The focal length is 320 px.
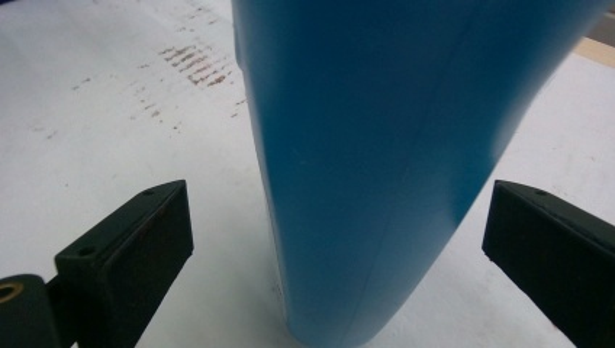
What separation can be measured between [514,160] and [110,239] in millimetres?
230

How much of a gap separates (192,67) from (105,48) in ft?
0.288

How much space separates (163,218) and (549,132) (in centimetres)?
25.9

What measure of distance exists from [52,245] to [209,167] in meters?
0.091

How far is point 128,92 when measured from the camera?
9.56 inches

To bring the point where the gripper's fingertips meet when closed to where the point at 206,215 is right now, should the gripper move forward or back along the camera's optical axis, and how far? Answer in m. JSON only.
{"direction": "forward", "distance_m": 0.066}

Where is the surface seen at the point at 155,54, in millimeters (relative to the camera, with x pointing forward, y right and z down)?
(274, -132, -104)

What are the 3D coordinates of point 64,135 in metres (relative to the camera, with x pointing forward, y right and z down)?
(0.214, -0.166, -0.026)

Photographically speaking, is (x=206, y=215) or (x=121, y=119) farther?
(x=121, y=119)

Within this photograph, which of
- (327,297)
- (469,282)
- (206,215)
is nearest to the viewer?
(327,297)

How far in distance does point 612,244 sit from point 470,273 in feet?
0.358

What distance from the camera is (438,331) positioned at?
14.4 centimetres

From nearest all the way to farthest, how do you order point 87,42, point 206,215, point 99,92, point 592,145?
point 206,215 < point 592,145 < point 99,92 < point 87,42

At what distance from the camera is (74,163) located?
200 millimetres

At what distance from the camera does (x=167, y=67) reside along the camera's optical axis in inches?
10.34

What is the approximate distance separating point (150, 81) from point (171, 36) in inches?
2.65

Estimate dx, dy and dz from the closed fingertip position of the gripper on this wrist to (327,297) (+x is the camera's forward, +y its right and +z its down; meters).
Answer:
(-0.030, -0.004, 0.026)

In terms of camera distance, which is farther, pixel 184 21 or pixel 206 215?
pixel 184 21

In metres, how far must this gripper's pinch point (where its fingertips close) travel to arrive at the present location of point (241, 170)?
0.100

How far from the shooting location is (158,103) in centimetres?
23.5

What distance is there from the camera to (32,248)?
0.165 meters

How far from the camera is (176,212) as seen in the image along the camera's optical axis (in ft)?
0.275

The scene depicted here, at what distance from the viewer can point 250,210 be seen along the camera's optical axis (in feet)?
0.593

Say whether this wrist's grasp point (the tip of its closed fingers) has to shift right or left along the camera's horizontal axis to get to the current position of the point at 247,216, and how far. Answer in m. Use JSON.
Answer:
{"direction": "left", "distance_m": 0.043}

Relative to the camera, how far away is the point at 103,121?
0.223 m

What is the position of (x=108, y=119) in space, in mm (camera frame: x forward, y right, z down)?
(224, -142, -39)
